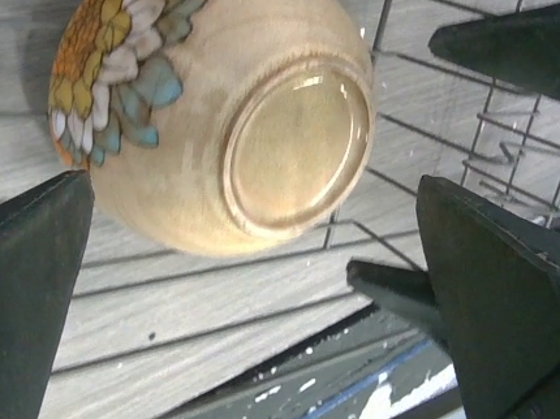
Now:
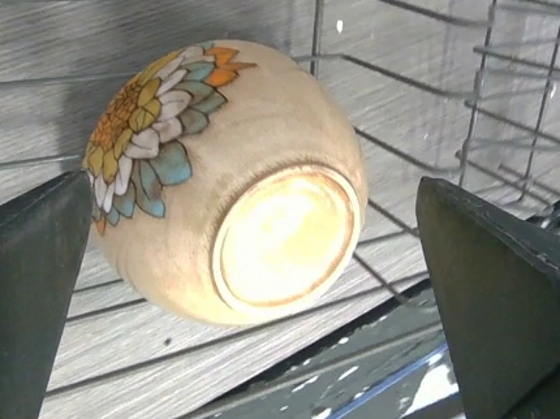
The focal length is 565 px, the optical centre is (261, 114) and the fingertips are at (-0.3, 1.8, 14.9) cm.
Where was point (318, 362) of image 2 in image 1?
[284, 370]
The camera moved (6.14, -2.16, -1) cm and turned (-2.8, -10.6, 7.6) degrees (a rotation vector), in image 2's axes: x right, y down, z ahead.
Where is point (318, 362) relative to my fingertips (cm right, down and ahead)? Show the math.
Same point in image 1: (284, 370)
Lens distortion: small
With the camera's turn undone = (284, 370) rotated by (2.8, 10.6, -7.6) degrees = (421, 332)
Shift in x = 421 − 318 = 103 px
Pixels from centre = 421 − 261 = 160 px
Depth = (focal length × move right − pixels from centre × move ahead) ÷ shift = (565 × 6.14 − 160 × (-1)) ÷ 103 = (3469.1 − (-160)) ÷ 103 = 3629.1 ÷ 103 = 35.2 cm
Right of the camera ≈ 3.5 cm
Down from the camera ≈ 15.6 cm
From the fingertips = (right, down, depth) − fingertips = (3.5, 15.6, 35.2) − (-0.3, 1.8, 14.9) = (3.8, 13.8, 20.3) cm
Between the fingers? no
